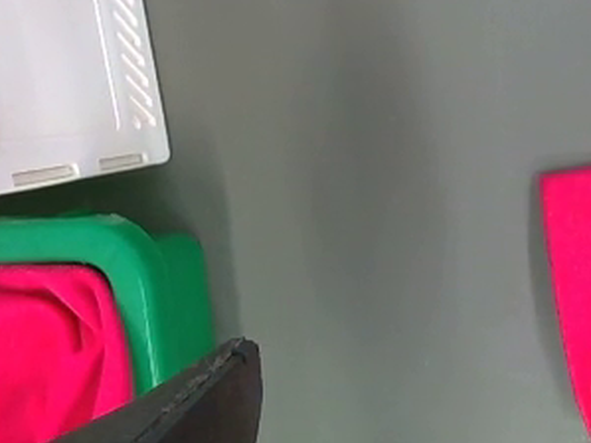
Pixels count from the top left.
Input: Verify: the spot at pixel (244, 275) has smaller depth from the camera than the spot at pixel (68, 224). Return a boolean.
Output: false
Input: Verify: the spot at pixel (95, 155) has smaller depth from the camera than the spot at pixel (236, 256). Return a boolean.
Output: true
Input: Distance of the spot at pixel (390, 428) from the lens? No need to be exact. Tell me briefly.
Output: Relative to the camera, the spot at pixel (390, 428) sits at a depth of 263 mm.
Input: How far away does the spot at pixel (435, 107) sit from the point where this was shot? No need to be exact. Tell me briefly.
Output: From the lens, the spot at pixel (435, 107) is about 240 mm away.
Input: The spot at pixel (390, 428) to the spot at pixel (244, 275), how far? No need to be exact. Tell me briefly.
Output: From the spot at pixel (390, 428) to the spot at pixel (244, 275) it is 73 mm.
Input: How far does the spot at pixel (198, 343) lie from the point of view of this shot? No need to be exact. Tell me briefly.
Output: The spot at pixel (198, 343) is at a depth of 264 mm.
